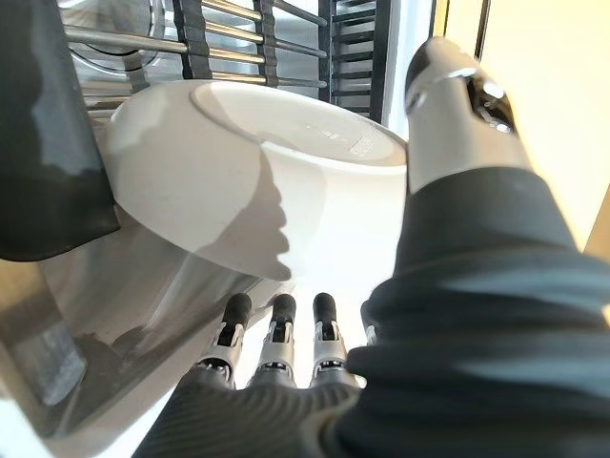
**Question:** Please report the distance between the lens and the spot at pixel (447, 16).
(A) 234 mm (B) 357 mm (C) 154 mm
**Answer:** B

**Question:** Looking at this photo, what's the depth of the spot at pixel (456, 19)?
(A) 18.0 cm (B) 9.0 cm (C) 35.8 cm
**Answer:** C

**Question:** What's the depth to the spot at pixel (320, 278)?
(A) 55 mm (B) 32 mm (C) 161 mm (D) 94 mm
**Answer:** D

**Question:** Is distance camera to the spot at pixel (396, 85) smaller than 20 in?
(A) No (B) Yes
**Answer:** B

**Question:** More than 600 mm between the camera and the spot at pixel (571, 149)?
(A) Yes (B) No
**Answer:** B

